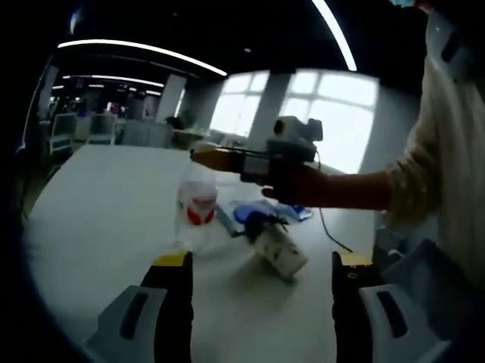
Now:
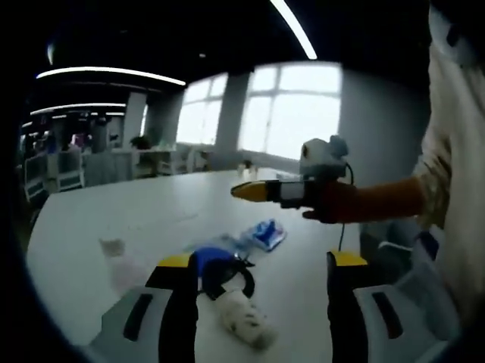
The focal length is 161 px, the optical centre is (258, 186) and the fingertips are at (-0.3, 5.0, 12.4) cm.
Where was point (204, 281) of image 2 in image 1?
[246, 226]
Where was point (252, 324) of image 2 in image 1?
[293, 251]
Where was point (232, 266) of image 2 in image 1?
[270, 220]
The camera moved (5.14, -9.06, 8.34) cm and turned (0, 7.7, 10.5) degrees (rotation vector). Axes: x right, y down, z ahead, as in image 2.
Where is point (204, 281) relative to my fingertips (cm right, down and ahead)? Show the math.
Match in image 1: (246, 226)
Lens distortion: too large to triangulate
Depth by eye ≈ 26.1 cm
Right of the camera ≈ -10.5 cm
Down from the camera ≈ 18.6 cm
Offset = (right, down, depth) - fingertips = (-10.5, 18.6, 26.1) - (-0.3, 5.0, 12.4) = (-10.2, 13.6, 13.7) cm
Would the fingertips close on that exact spot? no
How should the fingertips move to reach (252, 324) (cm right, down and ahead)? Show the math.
Match in image 1: (293, 251)
Lens distortion: too large to triangulate
Depth by eye ≈ 15.8 cm
Right of the camera ≈ -0.8 cm
Down from the camera ≈ 18.6 cm
Offset = (right, down, depth) - fingertips = (-0.8, 18.6, 15.8) - (-0.3, 5.0, 12.4) = (-0.5, 13.6, 3.4) cm
Would the fingertips close on that exact spot? no
